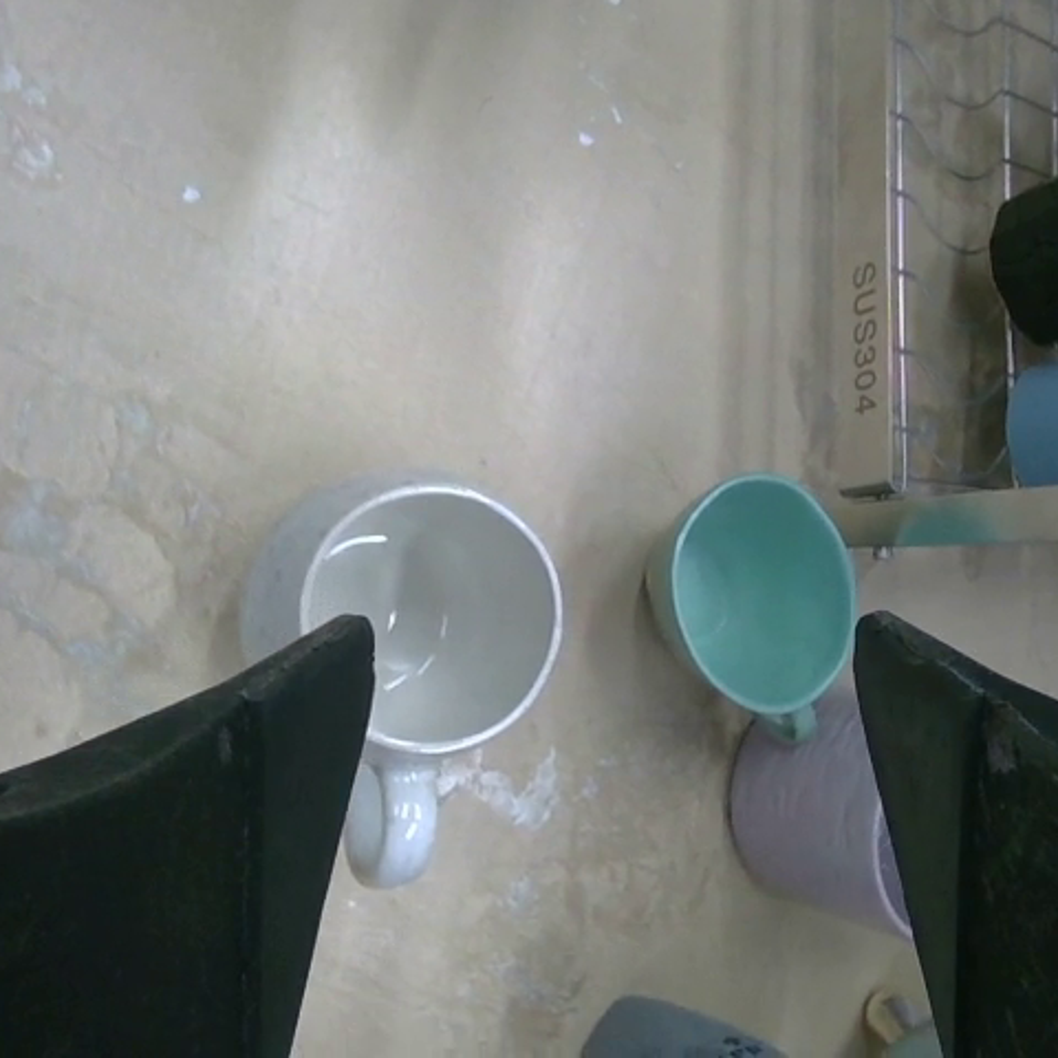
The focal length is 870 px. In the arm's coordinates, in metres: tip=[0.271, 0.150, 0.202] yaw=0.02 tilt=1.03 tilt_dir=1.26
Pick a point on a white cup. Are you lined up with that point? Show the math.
White cup: at (455, 583)
Where the gripper would land, going straight down: (366, 610)
Gap right in the picture ≈ 0.028 m
Gap up in the picture ≈ 0.009 m
Picture right, in the arm's axes = (cos(yaw), sin(yaw)) = (cos(0.02), sin(0.02)) = (1.000, 0.020)
Picture up, in the arm's axes = (-sin(yaw), cos(yaw)) = (-0.020, 1.000)
Move = gap right · picture right + gap up · picture up = 0.028 · (1.000, 0.020) + 0.009 · (-0.020, 1.000) = (0.028, 0.010) m
New position = tip + move = (0.271, 0.150) + (0.028, 0.010) = (0.299, 0.160) m
Distance to move = √(0.028² + 0.010²) = 0.030 m
Lined up (within 0.02 m)? 0.030 ≥ 0.02, so no
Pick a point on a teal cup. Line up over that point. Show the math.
Teal cup: at (752, 596)
Where the gripper would land, going straight down: (366, 610)
Gap right in the picture ≈ 0.165 m
Gap up in the picture ≈ 0.004 m
Picture right, in the arm's axes = (cos(yaw), sin(yaw)) = (cos(0.02), sin(0.02)) = (1.000, 0.020)
Picture up, in the arm's axes = (-sin(yaw), cos(yaw)) = (-0.020, 1.000)
Move = gap right · picture right + gap up · picture up = 0.165 · (1.000, 0.020) + 0.004 · (-0.020, 1.000) = (0.165, 0.007) m
New position = tip + move = (0.271, 0.150) + (0.165, 0.007) = (0.436, 0.157) m
Distance to move = √(0.165² + 0.007²) = 0.165 m
Lined up already (within 0.02 m)? 0.165 ≥ 0.02, so no
